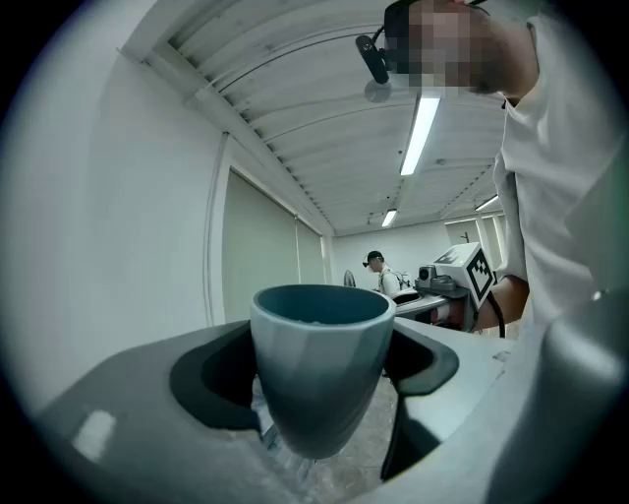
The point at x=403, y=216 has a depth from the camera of 3.96m.
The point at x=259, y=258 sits 1.67m from the camera.
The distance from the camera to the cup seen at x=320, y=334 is 0.05m.
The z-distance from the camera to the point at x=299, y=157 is 1.75m.
